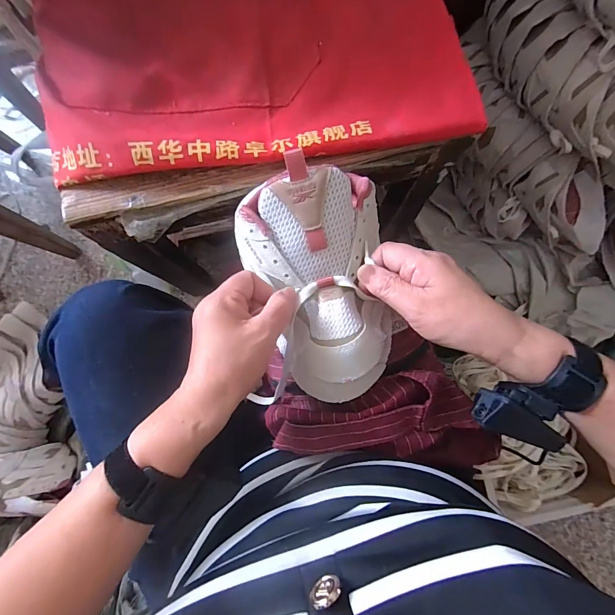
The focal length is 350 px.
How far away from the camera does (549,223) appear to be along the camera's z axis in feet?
2.091

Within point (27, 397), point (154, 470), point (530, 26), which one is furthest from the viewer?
point (27, 397)

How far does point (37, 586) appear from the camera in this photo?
20.8 cm

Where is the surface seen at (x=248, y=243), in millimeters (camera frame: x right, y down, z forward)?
(-54, -58, 319)

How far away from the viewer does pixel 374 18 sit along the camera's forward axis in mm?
366

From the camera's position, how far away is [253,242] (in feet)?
1.028

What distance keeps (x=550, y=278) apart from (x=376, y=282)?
640 mm

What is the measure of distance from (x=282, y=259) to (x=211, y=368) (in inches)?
4.39

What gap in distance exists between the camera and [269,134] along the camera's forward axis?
0.351 m

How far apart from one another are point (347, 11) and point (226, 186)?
0.733ft

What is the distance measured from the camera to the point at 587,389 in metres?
0.248

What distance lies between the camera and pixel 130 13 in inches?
14.02

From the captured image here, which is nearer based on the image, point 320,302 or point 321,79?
point 320,302

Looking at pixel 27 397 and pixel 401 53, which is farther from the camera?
pixel 27 397

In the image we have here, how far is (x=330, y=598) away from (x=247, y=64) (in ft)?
1.441

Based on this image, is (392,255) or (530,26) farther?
(530,26)

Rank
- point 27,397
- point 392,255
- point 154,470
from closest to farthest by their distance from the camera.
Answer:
point 154,470
point 392,255
point 27,397

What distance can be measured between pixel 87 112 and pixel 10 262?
2.231 ft

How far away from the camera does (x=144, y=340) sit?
0.345 meters

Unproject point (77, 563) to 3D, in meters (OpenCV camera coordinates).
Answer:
(-0.144, 0.160, 0.220)

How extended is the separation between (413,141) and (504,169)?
38.3 cm

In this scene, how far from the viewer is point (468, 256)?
754 mm

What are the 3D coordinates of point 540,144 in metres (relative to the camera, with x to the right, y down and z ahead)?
(0.379, -0.266, 0.570)
